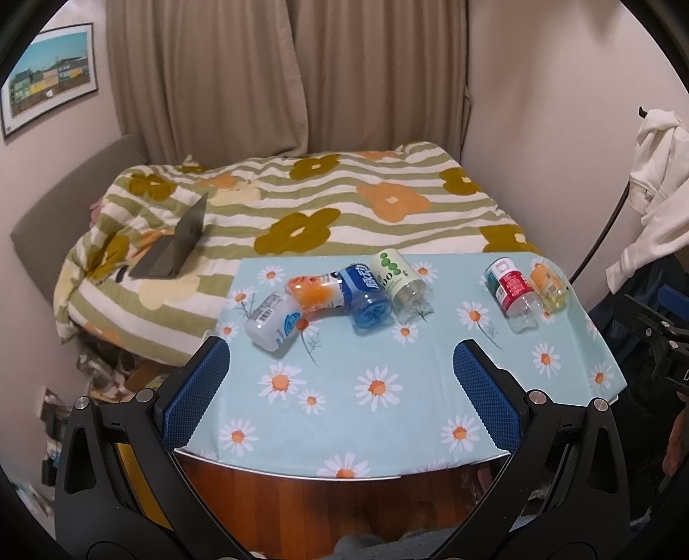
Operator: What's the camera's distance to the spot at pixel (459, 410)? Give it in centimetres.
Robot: 29.0cm
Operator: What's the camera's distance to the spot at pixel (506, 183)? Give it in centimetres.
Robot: 105.8cm
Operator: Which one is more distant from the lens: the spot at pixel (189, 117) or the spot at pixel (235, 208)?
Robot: the spot at pixel (189, 117)
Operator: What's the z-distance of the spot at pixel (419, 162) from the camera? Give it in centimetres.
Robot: 129.1cm
